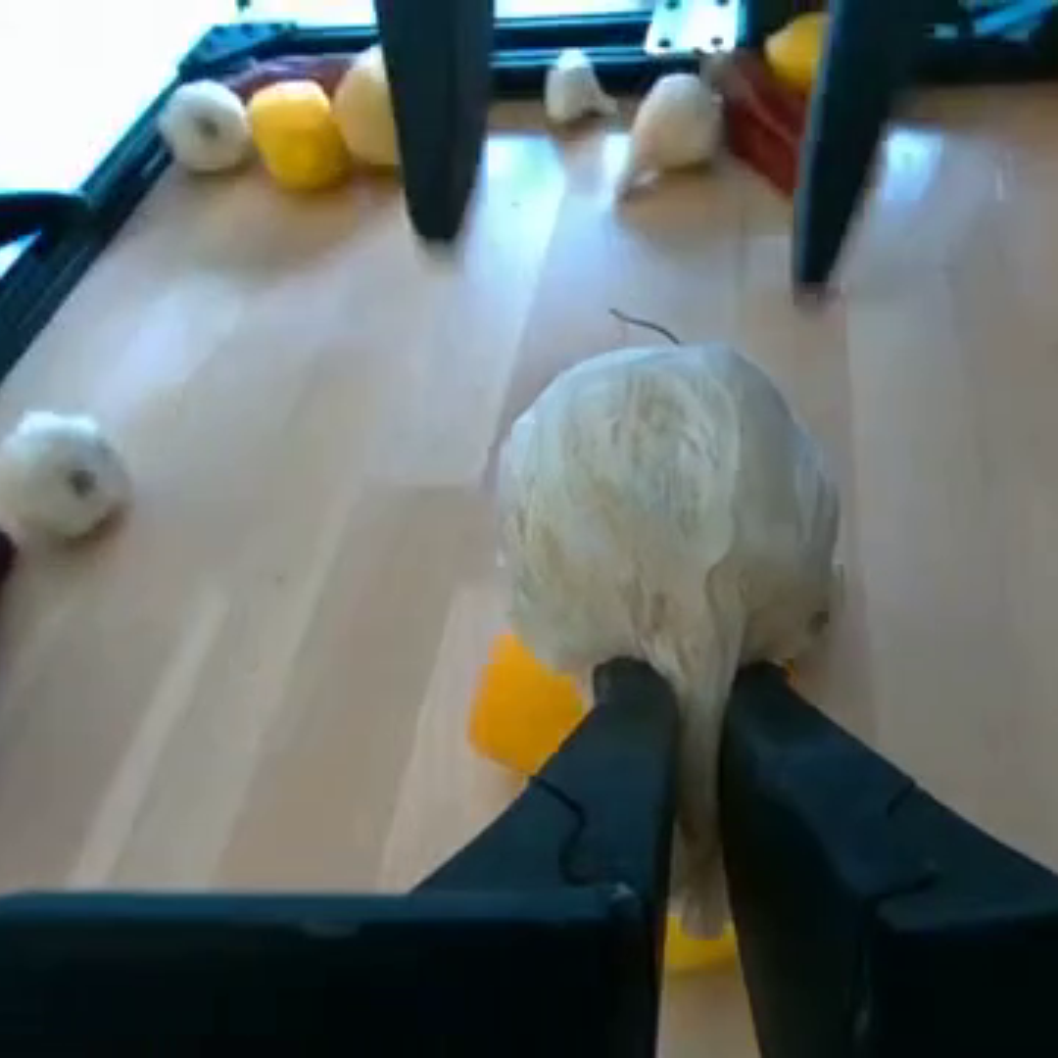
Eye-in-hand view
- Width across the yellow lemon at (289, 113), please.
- Somewhere near 4.3 cm.
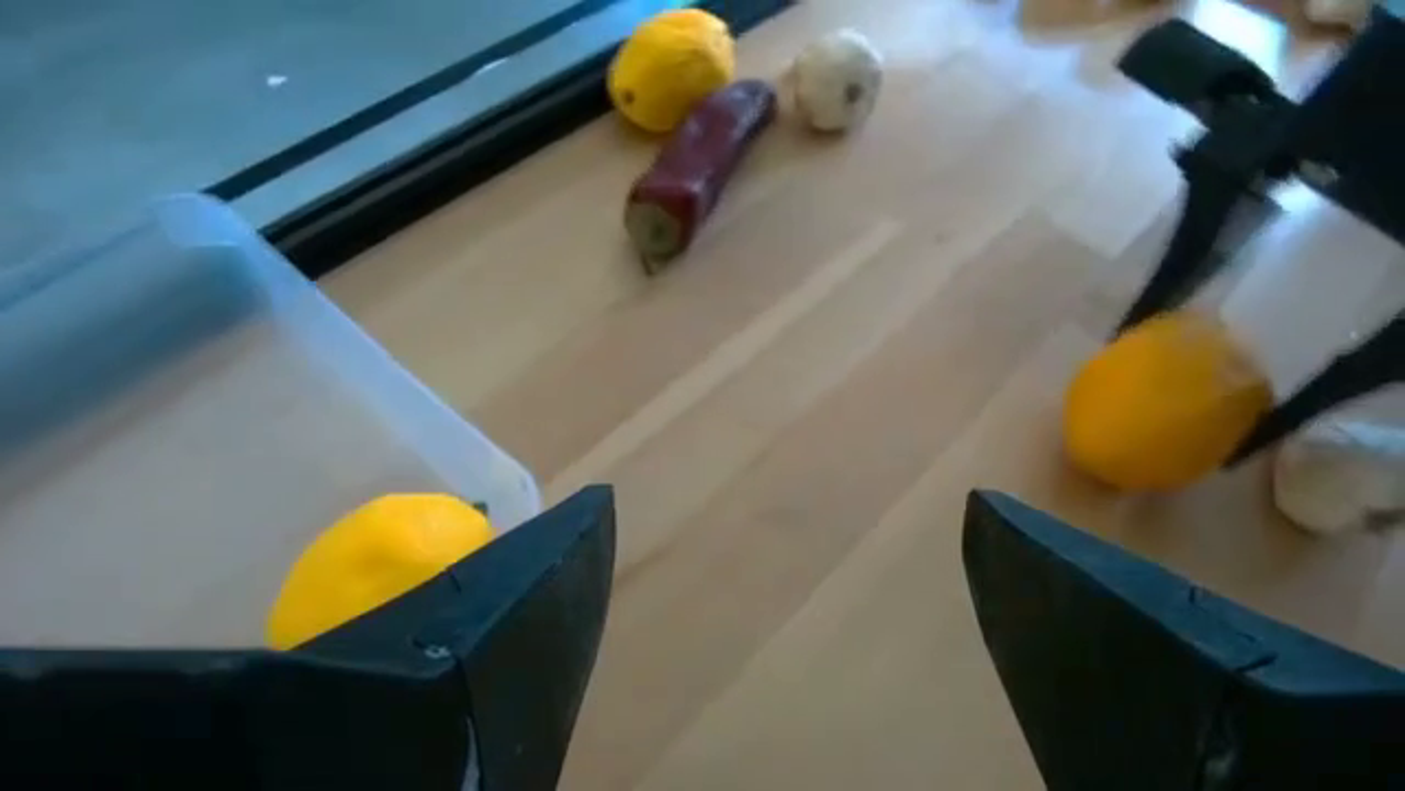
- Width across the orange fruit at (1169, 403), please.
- Somewhere near 6.5 cm.
